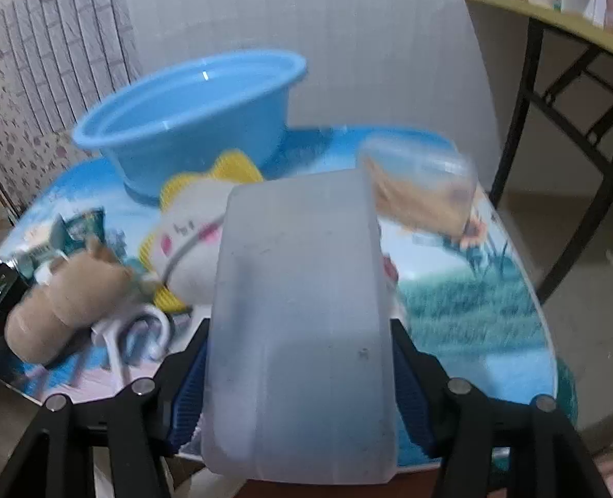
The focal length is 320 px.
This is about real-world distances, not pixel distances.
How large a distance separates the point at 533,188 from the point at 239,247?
121.1 cm

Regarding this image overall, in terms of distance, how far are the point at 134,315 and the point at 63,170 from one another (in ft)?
4.154

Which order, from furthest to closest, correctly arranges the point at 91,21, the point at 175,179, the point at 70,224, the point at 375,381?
the point at 91,21
the point at 70,224
the point at 175,179
the point at 375,381

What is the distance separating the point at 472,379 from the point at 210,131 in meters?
0.250

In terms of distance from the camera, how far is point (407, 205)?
0.754 feet

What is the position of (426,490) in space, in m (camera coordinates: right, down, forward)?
(0.059, 0.117, 0.112)

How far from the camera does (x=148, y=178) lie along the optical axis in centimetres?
25.9

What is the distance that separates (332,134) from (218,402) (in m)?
0.331

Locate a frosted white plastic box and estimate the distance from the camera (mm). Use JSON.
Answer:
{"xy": [299, 326], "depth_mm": 99}

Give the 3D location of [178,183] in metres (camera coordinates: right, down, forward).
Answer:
(-0.088, -0.044, 0.202)

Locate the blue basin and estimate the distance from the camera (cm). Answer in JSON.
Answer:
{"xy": [197, 119], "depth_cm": 19.9}

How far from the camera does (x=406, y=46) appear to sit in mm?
666

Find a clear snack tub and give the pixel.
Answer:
(423, 192)

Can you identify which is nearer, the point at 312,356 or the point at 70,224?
the point at 312,356

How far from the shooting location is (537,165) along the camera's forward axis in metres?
0.864

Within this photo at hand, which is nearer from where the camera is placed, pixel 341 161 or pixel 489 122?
pixel 341 161

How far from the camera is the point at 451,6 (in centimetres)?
55.9

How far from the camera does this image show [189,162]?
0.807 feet

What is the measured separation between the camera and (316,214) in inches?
4.67

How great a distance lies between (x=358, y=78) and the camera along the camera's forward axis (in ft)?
2.460
